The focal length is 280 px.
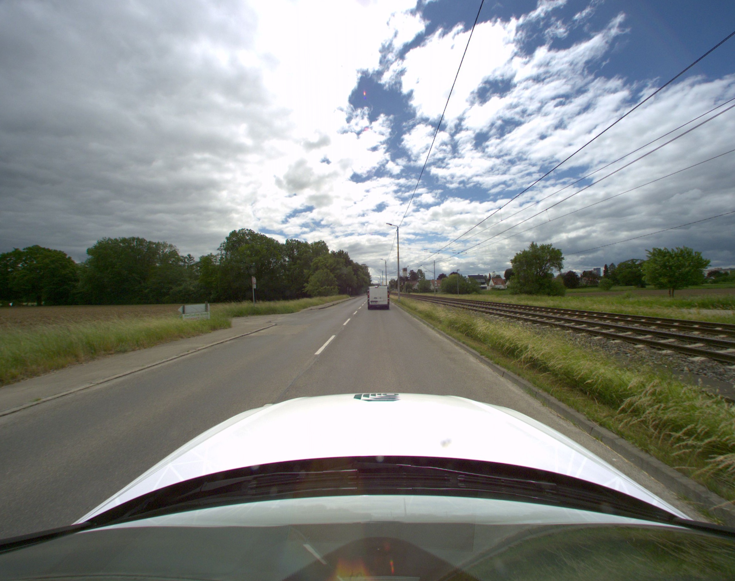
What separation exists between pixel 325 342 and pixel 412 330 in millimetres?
3691

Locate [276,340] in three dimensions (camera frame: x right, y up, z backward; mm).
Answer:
(-3182, -1676, -9136)

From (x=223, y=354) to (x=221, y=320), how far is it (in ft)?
22.1

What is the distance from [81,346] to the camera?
6773mm

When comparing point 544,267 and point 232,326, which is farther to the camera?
point 544,267

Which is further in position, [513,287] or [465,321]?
[513,287]

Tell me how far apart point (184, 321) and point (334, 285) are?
224 feet

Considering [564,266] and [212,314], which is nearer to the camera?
[212,314]

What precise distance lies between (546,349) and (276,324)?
13149 millimetres

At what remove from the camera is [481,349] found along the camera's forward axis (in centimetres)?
642

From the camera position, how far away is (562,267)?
42.7 m

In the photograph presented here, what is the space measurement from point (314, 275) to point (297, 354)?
68780 millimetres

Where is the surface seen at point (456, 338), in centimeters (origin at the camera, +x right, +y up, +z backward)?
(250, -143, -815)

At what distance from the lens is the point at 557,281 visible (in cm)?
4134

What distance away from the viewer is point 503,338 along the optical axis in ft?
19.5

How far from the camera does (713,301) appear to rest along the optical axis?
19034 millimetres

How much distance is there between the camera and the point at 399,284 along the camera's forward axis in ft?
105

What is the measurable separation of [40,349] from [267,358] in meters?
4.98

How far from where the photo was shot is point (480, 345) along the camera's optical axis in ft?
22.8

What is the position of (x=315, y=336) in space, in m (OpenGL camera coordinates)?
(-2.02, -1.65, -9.71)

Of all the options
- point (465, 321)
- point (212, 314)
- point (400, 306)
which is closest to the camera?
point (465, 321)

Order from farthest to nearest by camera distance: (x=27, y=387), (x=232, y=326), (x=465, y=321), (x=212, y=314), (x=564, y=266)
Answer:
(x=564, y=266)
(x=232, y=326)
(x=212, y=314)
(x=465, y=321)
(x=27, y=387)

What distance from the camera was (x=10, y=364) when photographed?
17.7 ft
